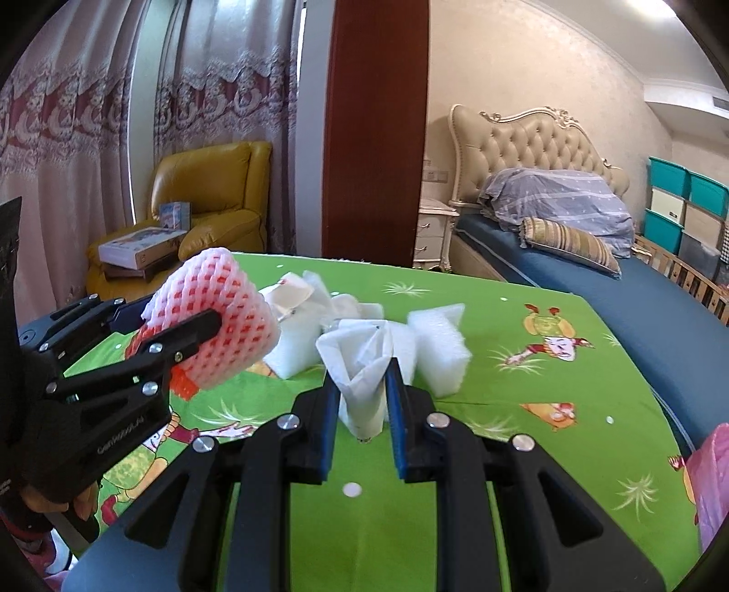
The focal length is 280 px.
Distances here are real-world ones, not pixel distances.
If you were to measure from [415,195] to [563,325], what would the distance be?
530mm

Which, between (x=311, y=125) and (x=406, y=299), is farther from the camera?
(x=311, y=125)

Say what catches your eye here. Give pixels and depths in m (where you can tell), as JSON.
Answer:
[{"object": "bed", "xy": [614, 291]}, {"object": "limp white crumpled paper wrapper", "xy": [361, 364], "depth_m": 0.122}]

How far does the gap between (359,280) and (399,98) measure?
533 mm

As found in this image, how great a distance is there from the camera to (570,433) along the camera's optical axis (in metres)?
0.200

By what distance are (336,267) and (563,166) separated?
7.414ft

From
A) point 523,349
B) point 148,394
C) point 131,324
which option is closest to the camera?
point 148,394

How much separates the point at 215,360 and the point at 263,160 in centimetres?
162.7

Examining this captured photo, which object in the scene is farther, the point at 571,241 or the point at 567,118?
the point at 567,118

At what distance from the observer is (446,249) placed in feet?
5.696

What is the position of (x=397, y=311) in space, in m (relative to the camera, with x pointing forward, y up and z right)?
(0.392, -0.016, 0.048)

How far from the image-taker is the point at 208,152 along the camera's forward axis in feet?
4.340

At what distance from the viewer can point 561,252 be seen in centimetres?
106.6

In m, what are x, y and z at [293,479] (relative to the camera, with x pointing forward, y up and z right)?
(0.066, -0.051, -0.020)

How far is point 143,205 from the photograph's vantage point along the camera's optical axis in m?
1.375

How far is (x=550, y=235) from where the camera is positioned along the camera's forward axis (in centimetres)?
109.5

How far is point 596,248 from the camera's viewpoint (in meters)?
0.991

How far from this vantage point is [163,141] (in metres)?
1.389
